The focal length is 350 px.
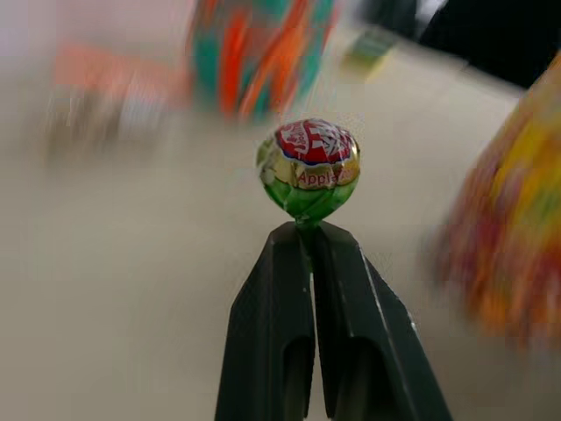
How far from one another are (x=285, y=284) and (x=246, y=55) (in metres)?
0.339

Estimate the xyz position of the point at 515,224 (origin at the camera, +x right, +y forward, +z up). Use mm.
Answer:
(142, 205, -7)

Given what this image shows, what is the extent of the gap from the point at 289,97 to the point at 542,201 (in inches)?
11.52

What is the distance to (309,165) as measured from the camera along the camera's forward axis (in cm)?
8.2

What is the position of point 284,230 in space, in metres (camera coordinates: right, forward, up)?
(0.001, 0.088, -0.005)

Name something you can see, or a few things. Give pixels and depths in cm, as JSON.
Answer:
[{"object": "green lollipop", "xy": [309, 169], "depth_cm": 8.2}]

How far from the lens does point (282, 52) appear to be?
37.0cm

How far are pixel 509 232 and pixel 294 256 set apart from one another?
19.1cm

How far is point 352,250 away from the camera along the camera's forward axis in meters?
0.078

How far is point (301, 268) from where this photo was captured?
73 millimetres

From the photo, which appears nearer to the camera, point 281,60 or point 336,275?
point 336,275

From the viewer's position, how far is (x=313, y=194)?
0.083 m

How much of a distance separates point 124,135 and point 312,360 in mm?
313

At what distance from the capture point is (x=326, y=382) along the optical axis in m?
0.069

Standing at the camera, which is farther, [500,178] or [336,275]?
[500,178]

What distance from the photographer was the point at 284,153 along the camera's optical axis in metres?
0.085

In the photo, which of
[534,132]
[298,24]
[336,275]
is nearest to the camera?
[336,275]

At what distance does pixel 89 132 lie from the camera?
1.006 ft
